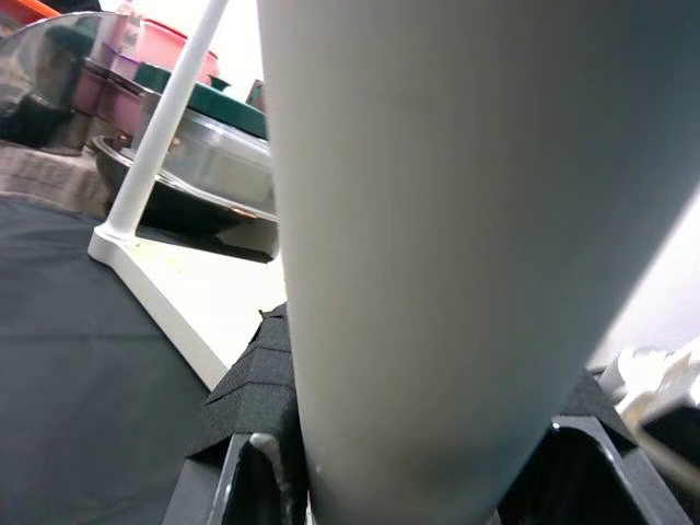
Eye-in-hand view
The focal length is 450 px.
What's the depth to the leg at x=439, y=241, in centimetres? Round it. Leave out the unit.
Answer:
4
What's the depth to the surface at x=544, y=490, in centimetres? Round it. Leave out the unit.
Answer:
6
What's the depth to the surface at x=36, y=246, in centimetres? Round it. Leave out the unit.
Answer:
51
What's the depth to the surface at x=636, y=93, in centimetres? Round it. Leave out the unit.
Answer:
3
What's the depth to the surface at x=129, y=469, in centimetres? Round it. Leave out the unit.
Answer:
29
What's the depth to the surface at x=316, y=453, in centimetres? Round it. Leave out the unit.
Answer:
6
